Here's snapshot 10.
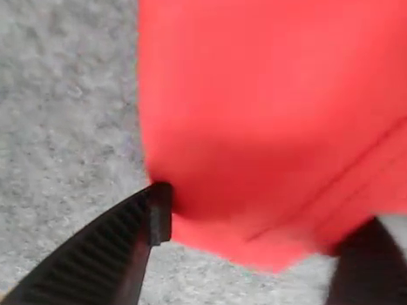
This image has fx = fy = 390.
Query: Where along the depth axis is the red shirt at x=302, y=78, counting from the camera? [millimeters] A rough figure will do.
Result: 93 millimeters
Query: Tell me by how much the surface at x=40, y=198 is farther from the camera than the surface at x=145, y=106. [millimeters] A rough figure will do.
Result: 22 millimeters
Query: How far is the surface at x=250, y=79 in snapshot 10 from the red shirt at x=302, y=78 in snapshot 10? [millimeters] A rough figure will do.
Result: 12 millimeters
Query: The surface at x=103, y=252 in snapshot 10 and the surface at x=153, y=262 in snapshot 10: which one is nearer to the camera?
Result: the surface at x=103, y=252 in snapshot 10
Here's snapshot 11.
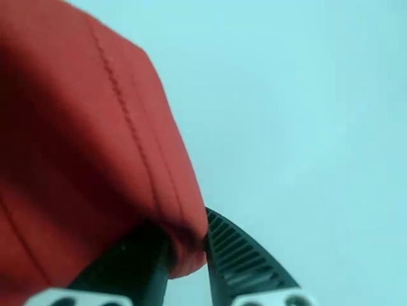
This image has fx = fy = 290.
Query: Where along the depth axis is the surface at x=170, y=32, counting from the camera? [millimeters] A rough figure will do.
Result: 398 millimeters
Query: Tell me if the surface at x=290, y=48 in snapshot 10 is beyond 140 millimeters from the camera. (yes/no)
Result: no
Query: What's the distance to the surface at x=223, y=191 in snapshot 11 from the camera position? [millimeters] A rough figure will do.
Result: 404 millimeters
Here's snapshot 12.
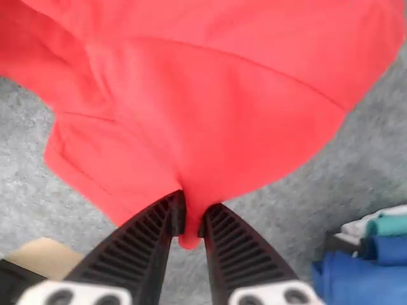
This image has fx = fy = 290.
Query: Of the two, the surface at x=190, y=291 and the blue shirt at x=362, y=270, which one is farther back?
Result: the surface at x=190, y=291
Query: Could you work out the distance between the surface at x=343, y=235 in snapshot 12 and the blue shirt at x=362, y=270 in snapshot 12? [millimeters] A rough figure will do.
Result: 48 millimeters
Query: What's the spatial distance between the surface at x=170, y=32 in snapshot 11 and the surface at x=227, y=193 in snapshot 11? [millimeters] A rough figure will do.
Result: 236 millimeters
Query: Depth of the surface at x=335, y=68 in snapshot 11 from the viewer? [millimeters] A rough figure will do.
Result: 420 millimeters
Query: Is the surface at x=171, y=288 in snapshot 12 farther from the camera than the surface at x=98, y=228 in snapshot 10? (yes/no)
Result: yes
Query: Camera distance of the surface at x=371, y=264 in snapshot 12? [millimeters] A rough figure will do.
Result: 191 millimeters
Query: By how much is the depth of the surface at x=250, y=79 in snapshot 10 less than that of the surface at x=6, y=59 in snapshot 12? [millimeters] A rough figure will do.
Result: 90 millimeters
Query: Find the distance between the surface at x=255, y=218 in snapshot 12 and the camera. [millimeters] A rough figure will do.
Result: 246 millimeters
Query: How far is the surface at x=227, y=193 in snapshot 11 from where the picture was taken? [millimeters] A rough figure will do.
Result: 405 millimeters
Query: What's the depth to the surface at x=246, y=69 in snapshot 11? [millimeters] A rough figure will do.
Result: 406 millimeters
